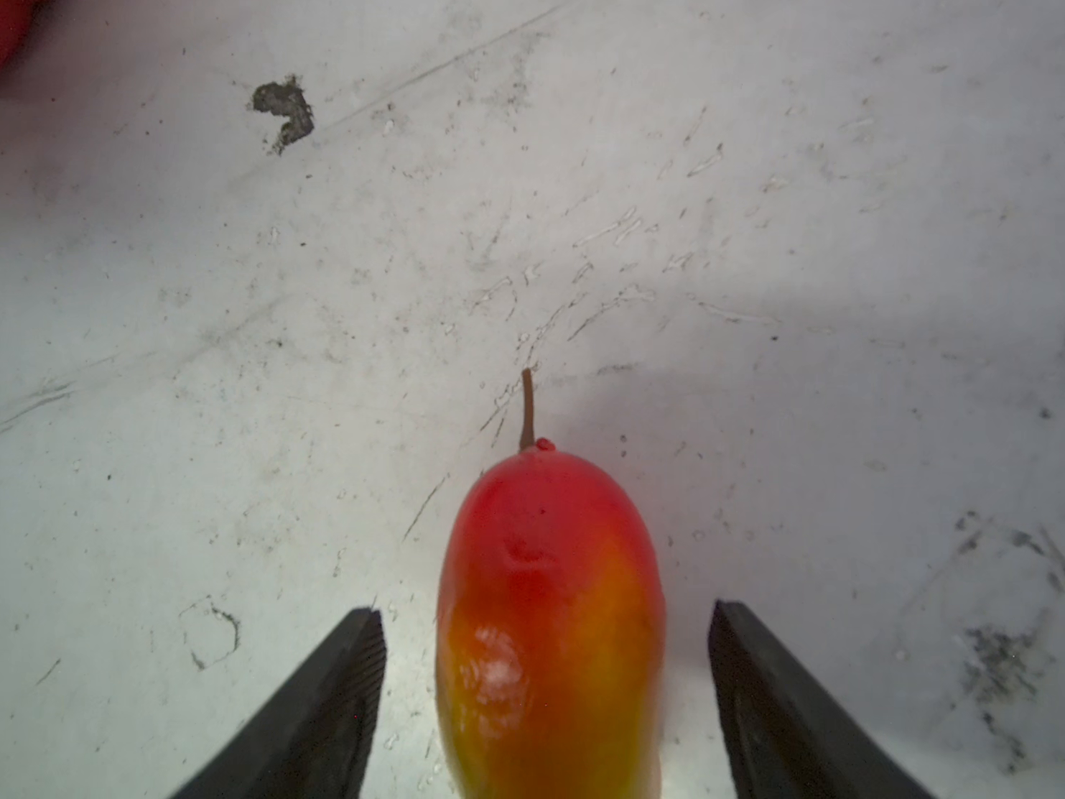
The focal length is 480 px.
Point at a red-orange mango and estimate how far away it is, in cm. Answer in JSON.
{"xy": [550, 631], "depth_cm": 8.4}
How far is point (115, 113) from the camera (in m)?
0.199
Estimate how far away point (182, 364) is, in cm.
17.4
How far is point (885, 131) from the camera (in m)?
0.124
